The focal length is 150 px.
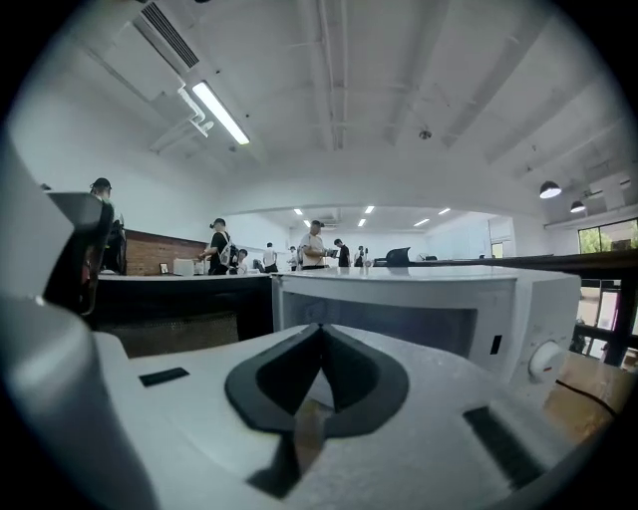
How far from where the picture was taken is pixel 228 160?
283.8 centimetres

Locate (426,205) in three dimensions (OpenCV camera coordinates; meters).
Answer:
(2.204, -0.946, 2.702)

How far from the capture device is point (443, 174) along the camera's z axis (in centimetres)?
258.2

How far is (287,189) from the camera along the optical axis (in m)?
3.038

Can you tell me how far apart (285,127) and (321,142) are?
820 millimetres

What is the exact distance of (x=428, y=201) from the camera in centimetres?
268.8

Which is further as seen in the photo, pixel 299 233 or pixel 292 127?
pixel 299 233

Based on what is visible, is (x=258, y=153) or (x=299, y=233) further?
(x=299, y=233)

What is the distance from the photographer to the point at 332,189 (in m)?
2.933

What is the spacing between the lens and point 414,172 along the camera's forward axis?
8.839 ft

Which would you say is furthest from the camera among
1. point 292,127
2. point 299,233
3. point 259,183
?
point 299,233

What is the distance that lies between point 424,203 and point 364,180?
136.0 centimetres

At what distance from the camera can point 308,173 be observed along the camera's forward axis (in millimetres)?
2973

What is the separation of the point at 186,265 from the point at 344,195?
307.5cm

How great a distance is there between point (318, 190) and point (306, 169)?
56.1 centimetres

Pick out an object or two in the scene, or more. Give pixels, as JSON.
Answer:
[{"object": "microwave", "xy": [399, 309]}]

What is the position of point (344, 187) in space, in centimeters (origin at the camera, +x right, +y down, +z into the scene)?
(47.1, -128.8, 290.5)

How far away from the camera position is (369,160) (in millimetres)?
2807
